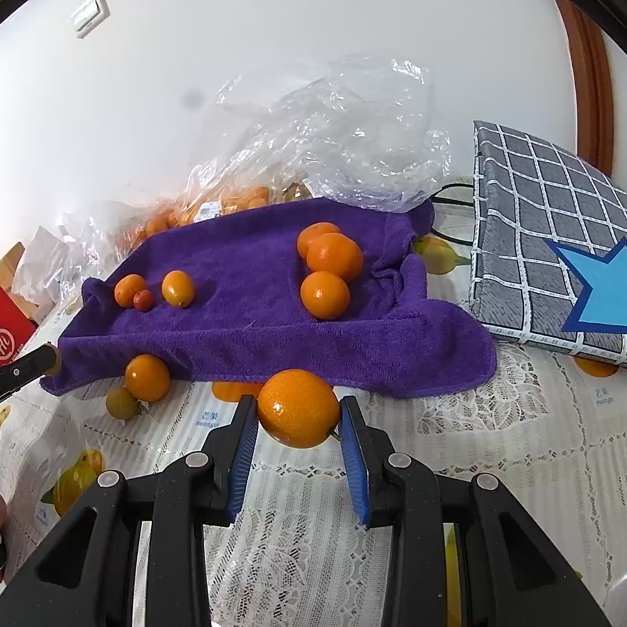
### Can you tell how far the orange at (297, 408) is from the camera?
Approximately 10 centimeters

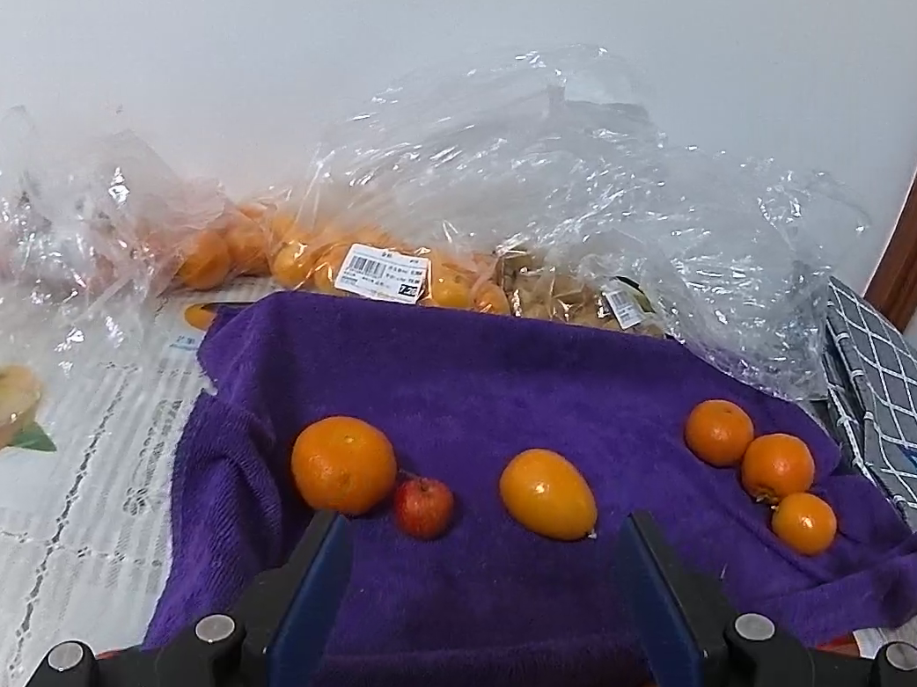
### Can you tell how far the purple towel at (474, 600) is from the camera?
Approximately 18 centimeters

